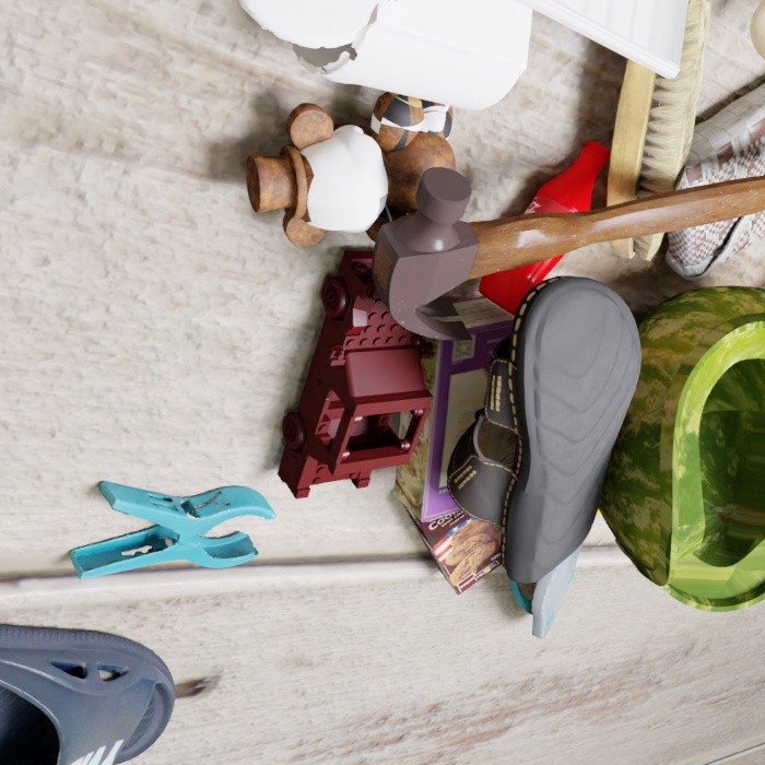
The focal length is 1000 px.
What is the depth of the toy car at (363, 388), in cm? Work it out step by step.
Endpoints: (370, 249), (296, 498)
Actual size ≈ 15.9 cm
Apparent size = sqrt((370 - 296)^2 + (498 - 249)^2) = 260 px
Depth = focal length * actual size / apparent size = 1000 * 15.9 / 260 = 61.2 cm
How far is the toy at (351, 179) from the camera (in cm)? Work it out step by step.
Endpoints: (246, 184), (455, 157)
Actual size ≈ 10.8 cm
Apparent size = sqrt((455 - 246)^2 + (184 - 157)^2) = 211 px
Depth = focal length * actual size / apparent size = 1000 * 10.8 / 211 = 51.2 cm
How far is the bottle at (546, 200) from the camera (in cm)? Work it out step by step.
Endpoints: (601, 144), (497, 305)
Actual size ≈ 12.2 cm
Apparent size = sqrt((601 - 497)^2 + (305 - 144)^2) = 192 px
Depth = focal length * actual size / apparent size = 1000 * 12.2 / 192 = 63.5 cm
